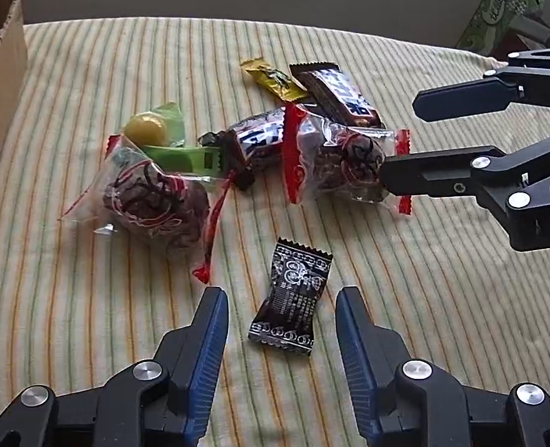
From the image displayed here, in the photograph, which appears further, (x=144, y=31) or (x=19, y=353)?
(x=144, y=31)

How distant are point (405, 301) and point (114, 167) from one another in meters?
0.159

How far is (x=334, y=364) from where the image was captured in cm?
16.4

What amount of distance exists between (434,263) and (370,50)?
0.717 ft

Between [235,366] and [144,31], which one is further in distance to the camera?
[144,31]

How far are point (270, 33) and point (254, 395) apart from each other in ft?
0.909

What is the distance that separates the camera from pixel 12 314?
0.137m

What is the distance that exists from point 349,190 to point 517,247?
0.111 m

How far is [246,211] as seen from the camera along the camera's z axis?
0.200 m

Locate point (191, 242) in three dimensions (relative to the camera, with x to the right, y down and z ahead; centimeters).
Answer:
(-3.7, 0.9, 16.7)

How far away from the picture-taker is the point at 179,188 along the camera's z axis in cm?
16.0

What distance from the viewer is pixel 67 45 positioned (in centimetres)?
23.4

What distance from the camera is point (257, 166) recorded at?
20.3 centimetres

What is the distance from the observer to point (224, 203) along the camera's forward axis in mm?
199

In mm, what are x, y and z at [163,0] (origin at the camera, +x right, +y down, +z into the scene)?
(-219, -427, 630)

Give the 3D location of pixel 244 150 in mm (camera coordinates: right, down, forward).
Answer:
(-16, -38, 199)

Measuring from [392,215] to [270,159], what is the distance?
3.20 inches

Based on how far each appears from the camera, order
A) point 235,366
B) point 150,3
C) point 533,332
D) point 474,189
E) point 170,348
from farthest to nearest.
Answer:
point 150,3, point 533,332, point 235,366, point 474,189, point 170,348

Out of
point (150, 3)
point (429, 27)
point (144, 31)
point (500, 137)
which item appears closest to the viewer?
point (144, 31)

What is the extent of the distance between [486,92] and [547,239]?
0.340ft

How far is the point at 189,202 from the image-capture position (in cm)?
16.2

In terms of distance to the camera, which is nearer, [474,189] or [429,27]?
[474,189]

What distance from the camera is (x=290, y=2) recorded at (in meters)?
0.705
